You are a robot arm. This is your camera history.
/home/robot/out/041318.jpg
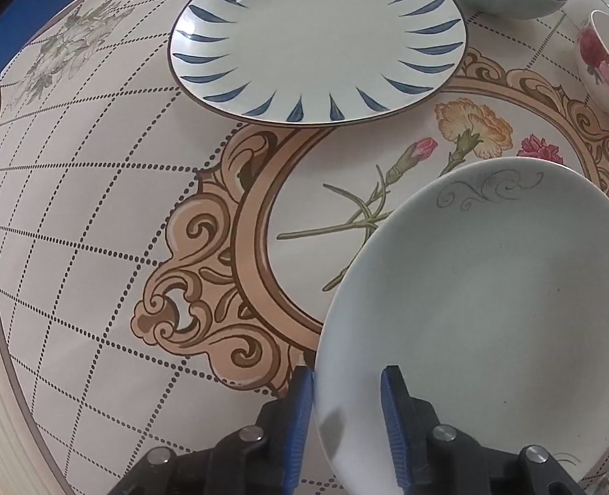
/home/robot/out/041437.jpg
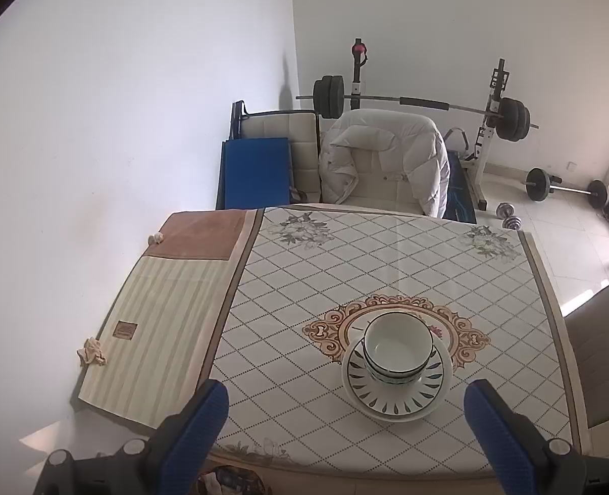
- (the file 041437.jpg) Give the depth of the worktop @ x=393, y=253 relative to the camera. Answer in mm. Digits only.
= 791
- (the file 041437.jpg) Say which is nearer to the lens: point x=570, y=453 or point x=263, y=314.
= point x=570, y=453
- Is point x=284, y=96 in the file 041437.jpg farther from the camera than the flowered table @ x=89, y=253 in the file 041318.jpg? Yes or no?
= yes
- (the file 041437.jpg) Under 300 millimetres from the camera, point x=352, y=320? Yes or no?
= no
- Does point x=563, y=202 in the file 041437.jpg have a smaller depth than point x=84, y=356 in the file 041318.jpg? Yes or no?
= no
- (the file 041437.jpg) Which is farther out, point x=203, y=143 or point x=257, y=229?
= point x=203, y=143
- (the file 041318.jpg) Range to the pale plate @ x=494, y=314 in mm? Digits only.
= 128
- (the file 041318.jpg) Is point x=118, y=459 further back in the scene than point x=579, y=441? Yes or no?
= yes
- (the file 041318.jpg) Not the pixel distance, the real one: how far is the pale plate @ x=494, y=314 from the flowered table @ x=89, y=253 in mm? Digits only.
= 248
